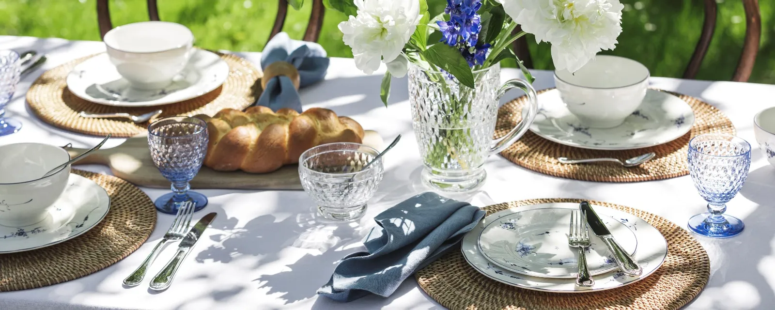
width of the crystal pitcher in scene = 0.19 metres
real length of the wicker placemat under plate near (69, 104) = 0.41 metres
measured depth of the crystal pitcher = 1.68 metres
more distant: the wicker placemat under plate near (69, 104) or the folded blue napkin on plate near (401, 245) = the wicker placemat under plate
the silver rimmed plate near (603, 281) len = 0.26 metres
